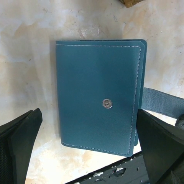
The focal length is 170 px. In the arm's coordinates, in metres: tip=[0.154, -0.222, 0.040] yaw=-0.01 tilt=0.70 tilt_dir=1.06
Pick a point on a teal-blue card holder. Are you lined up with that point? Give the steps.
Teal-blue card holder: at (97, 96)
Where the gripper would land, going straight down: (86, 113)
Gap right in the image ≈ 0.008 m
Gap up in the image ≈ 0.017 m
Image right, in the arm's axes = (cos(yaw), sin(yaw)) = (cos(-0.01), sin(-0.01)) = (1.000, -0.010)
Image up, in the arm's axes = (-sin(yaw), cos(yaw)) = (0.010, 1.000)
Move = gap right × image right + gap up × image up = 0.008 × (1.000, -0.010) + 0.017 × (0.010, 1.000) = (0.008, 0.017) m
Target = tip + move = (0.154, -0.222) + (0.008, 0.017) = (0.162, -0.205) m
Distance to move = √(0.008² + 0.017²) = 0.019 m
Lined up (within 0.02 m)? 0.019 < 0.02, so yes
